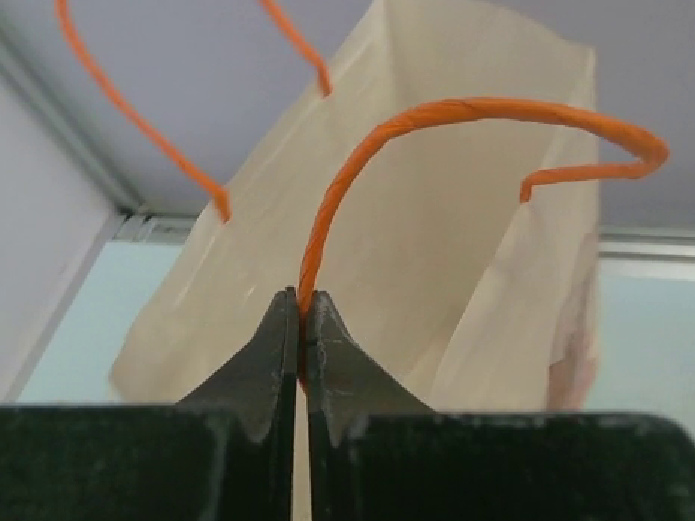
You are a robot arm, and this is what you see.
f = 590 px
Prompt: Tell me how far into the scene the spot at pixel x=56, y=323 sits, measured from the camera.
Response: 0.578 metres.

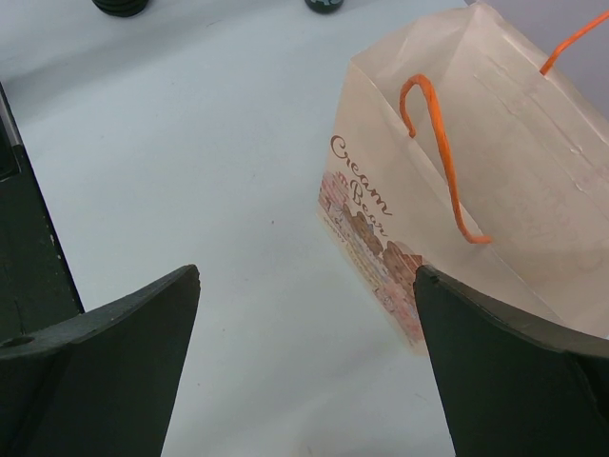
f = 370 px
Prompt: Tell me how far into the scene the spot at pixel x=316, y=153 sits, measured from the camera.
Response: 0.511 metres.

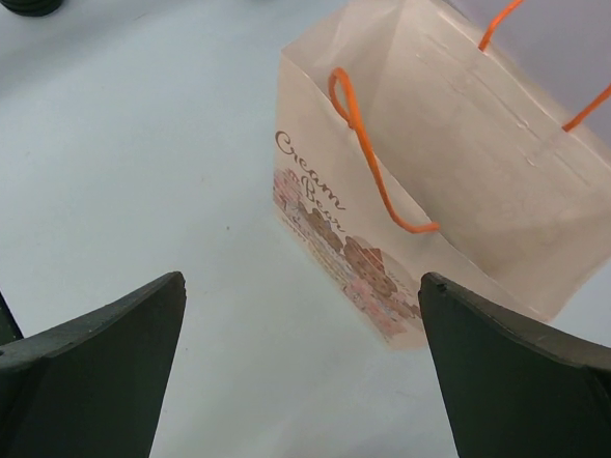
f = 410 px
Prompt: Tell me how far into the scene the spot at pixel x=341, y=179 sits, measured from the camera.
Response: 0.273 metres.

